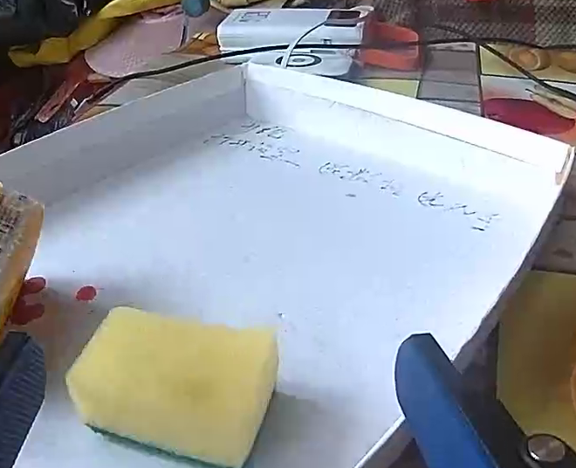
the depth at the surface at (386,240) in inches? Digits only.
10.4
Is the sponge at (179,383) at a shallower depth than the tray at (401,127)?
Yes
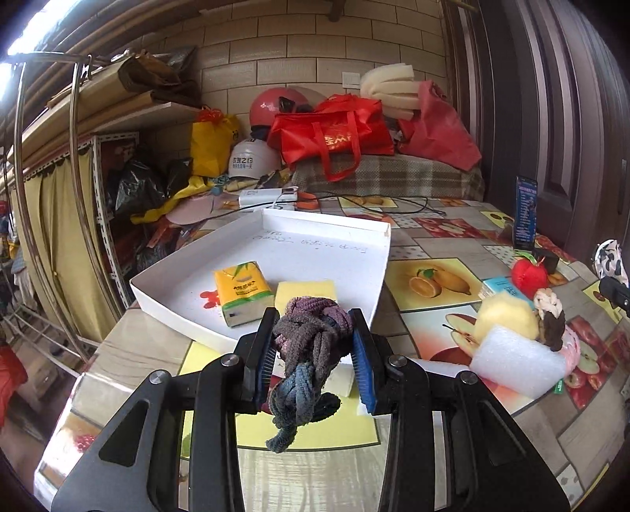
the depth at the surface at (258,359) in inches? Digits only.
3.1
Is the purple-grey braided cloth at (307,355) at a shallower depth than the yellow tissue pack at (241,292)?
Yes
